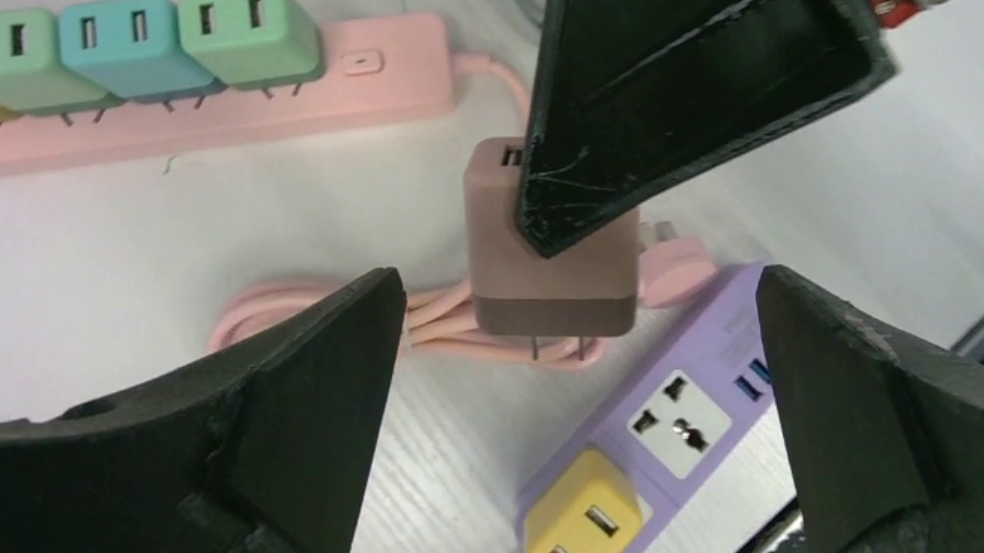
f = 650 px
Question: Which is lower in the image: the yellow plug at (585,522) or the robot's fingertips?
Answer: The yellow plug at (585,522).

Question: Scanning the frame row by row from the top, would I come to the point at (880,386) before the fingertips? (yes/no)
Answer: No.

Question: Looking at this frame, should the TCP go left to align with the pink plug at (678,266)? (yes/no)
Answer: No.

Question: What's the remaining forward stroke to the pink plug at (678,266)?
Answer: 7.8 centimetres.

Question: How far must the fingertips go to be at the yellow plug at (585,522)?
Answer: 11.7 centimetres.

